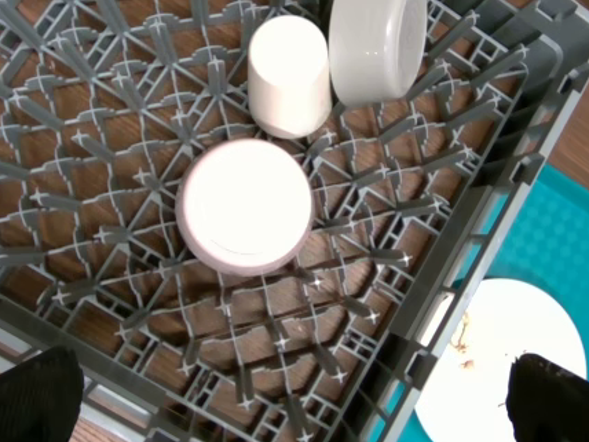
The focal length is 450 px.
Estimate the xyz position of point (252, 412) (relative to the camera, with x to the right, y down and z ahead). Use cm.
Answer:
(-3.9, 17.7, 41.7)

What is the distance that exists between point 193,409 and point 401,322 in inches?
8.01

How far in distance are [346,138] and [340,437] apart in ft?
0.918

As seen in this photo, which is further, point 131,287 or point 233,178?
point 131,287

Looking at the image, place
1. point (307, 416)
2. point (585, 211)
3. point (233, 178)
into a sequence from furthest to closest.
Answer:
point (585, 211) > point (307, 416) > point (233, 178)

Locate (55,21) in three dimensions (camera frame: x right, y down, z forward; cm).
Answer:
(-21.5, -18.0, 39.7)

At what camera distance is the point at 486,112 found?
0.409m

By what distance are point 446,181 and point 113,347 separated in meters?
0.356

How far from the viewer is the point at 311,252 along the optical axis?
432 millimetres

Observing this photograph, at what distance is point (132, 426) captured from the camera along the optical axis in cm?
31.8

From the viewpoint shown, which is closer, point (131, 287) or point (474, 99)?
point (131, 287)

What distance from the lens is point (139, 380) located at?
1.281 feet

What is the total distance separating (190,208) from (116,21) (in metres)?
0.199

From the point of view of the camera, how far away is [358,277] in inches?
17.29

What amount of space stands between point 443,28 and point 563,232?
253 millimetres

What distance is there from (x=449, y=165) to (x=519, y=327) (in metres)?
0.180

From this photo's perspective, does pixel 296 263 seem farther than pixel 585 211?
No

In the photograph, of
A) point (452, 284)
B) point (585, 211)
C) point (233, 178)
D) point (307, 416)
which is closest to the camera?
point (233, 178)

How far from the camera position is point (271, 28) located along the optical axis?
32.1 cm

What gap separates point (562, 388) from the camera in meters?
0.078

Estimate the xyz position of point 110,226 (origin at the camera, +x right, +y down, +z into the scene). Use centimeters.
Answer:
(-16.2, 0.5, 39.5)

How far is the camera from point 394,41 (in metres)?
0.325

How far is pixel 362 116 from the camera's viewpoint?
0.442 m
